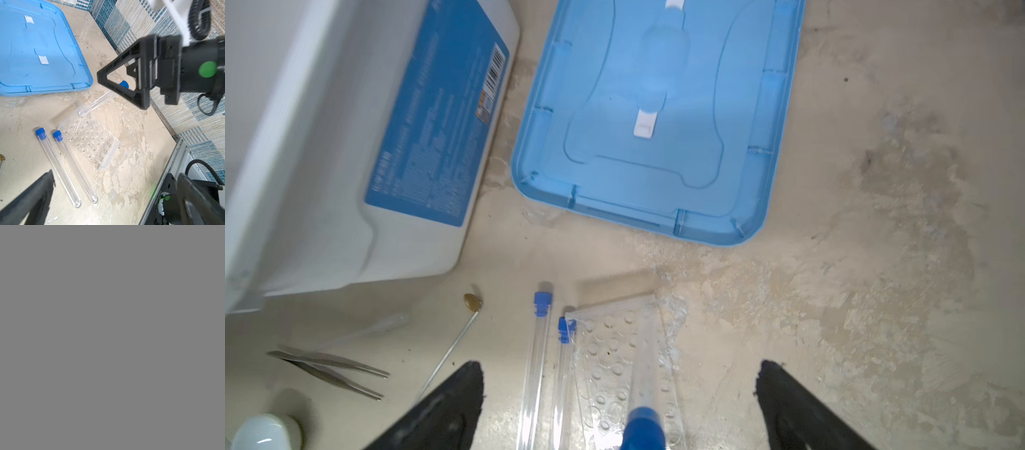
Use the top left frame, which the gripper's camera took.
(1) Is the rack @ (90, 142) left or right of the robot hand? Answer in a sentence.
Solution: I'm going with left.
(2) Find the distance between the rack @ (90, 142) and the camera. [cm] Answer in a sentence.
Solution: Its depth is about 31 cm.
